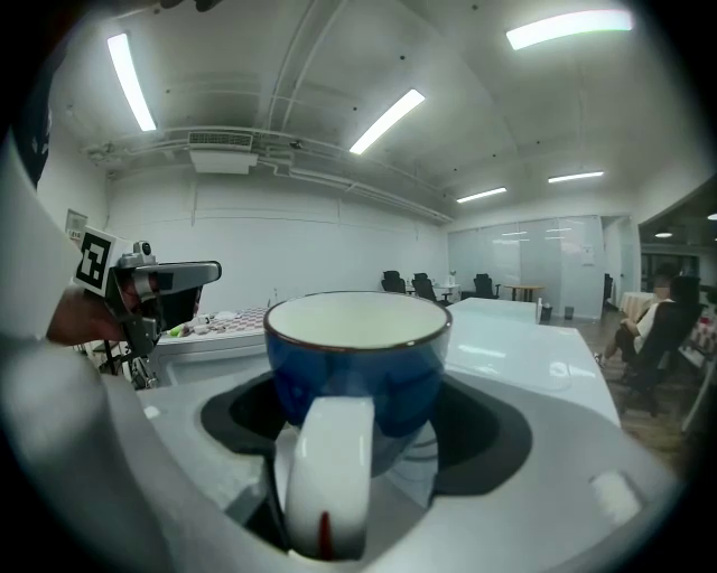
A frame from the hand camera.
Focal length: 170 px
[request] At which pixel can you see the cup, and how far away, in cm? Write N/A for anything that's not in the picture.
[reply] (360, 357), 5 cm
